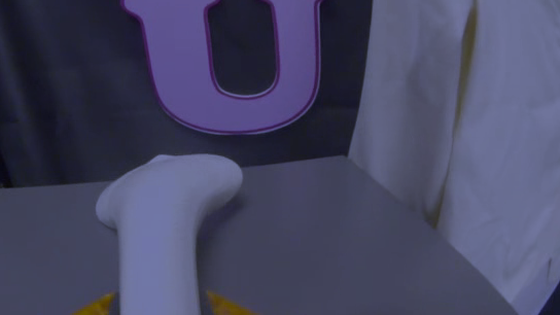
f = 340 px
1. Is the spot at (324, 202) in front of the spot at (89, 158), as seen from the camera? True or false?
True
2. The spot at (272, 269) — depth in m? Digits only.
0.183
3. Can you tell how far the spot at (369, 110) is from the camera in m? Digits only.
0.273
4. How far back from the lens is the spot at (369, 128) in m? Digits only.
0.277
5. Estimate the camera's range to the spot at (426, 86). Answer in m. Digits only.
0.211
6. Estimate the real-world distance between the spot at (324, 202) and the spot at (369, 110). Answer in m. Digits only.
0.092
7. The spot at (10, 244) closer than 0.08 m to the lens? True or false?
False
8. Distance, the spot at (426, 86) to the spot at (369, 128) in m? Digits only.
0.076
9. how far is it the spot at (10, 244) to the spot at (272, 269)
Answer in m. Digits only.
0.185
